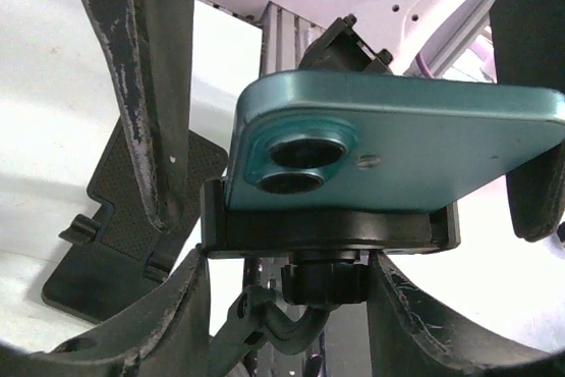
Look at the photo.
> Identify the one nearer the gripper fingertips: the phone stand at (328,231) or the teal phone at (400,141).
(a) the teal phone
(b) the phone stand
b
